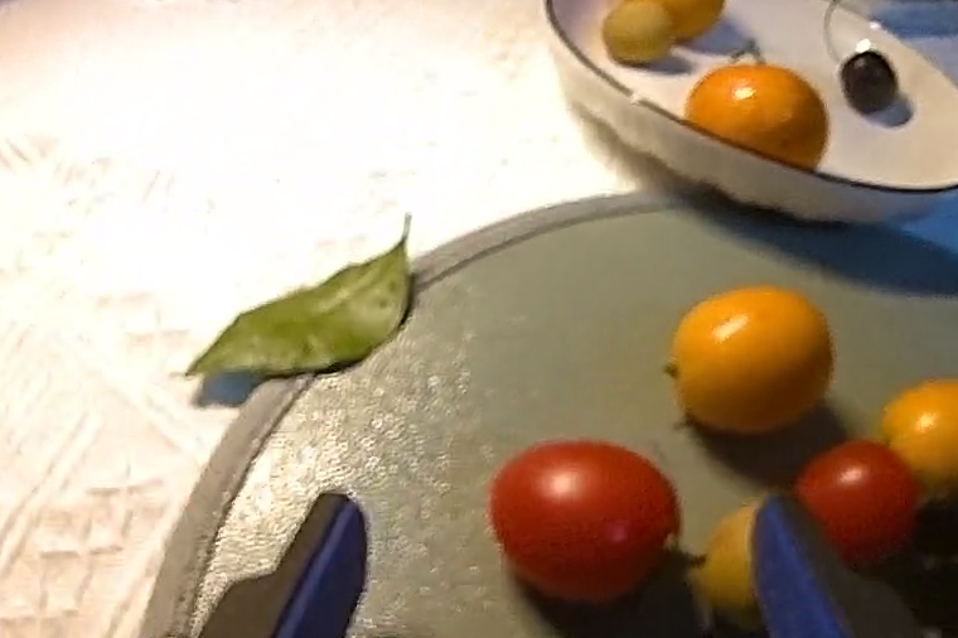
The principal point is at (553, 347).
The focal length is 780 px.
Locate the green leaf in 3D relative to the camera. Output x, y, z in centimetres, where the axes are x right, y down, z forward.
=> (-5.0, 0.2, 17.1)
